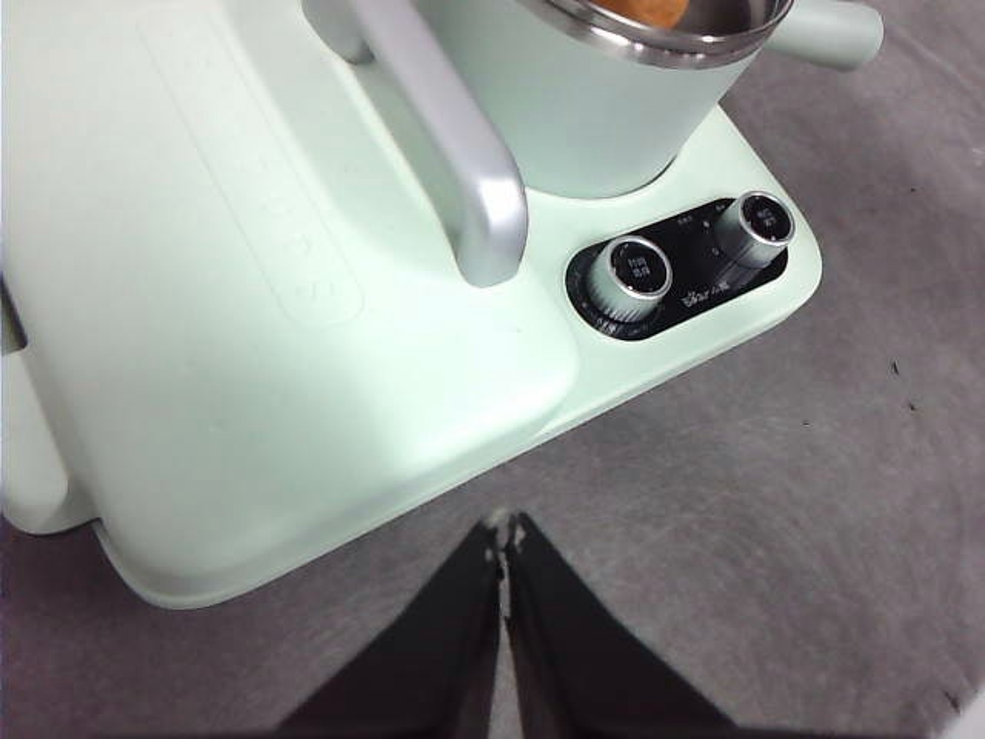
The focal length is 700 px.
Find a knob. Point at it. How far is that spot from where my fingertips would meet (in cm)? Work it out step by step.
Where the fingertips would meet: pixel (509, 537), depth ≈ 12.3 cm
Knob: pixel (631, 276), depth ≈ 29.6 cm
Forward = object depth − fingertip depth = 29.6 − 12.3 = 17.3 cm
Right of the fingertips ≈ 5.3 cm
Down from the fingertips ≈ -6.9 cm
Total distance = √(forward² + right² + down²) = √(17.3² + 5.3² + (-6.9)²) = 19.4 cm
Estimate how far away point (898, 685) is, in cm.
33.6
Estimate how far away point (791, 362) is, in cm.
40.3
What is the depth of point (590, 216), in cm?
32.8
